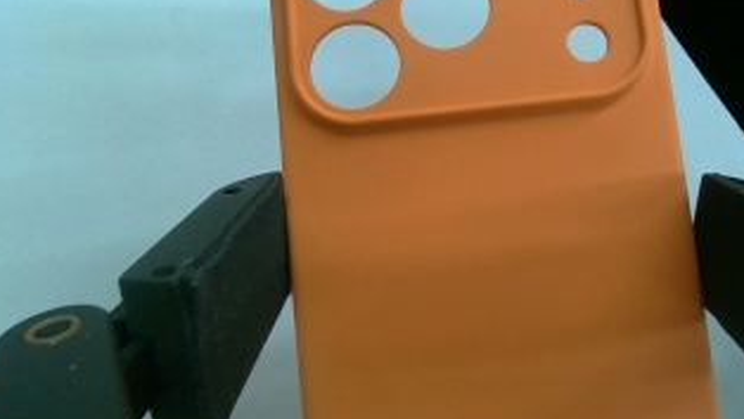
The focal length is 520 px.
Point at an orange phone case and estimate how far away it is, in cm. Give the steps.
Position in the image: (503, 339)
Endpoints: (290, 213), (684, 183)
Size in the image = √((684 − 290)² + (213 − 183)²) = 395 px
Actual size ≈ 6.8 cm
Depth = focal length × actual size ÷ size in the image = 520 × 6.8 ÷ 395 = 9.0 cm
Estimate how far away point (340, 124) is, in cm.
8.6
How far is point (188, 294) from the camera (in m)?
0.060
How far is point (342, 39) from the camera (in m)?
0.242
